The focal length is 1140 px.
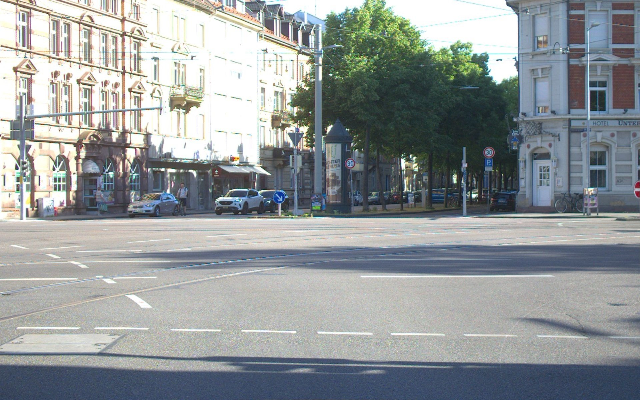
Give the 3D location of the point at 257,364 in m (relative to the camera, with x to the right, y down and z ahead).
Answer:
(-0.48, 1.33, 9.09)

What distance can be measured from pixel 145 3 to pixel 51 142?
15407 mm

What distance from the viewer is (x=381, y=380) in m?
8.56

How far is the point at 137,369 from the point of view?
877 cm

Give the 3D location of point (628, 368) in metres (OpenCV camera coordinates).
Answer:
(2.52, 1.39, 9.27)

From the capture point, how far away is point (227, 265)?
18.9 m

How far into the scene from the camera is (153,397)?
7826 millimetres

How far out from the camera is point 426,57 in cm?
6895

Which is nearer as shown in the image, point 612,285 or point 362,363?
point 362,363

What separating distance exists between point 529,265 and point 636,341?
8.42 m

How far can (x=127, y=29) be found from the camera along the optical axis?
72433 mm

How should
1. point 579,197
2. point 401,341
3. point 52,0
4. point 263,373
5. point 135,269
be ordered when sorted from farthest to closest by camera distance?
point 52,0 > point 579,197 > point 135,269 > point 401,341 > point 263,373

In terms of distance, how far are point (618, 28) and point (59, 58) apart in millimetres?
30545

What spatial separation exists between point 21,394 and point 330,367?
251cm

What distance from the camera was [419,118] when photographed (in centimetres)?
6906

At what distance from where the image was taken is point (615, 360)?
9571 millimetres

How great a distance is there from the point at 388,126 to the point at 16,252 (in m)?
52.0

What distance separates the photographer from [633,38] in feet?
188

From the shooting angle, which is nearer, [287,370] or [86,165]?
[287,370]

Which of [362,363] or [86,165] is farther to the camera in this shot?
[86,165]

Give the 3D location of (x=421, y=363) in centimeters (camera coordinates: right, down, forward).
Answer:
(84, 135, 925)

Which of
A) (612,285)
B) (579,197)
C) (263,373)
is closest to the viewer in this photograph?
(263,373)

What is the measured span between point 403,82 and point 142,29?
1795 cm
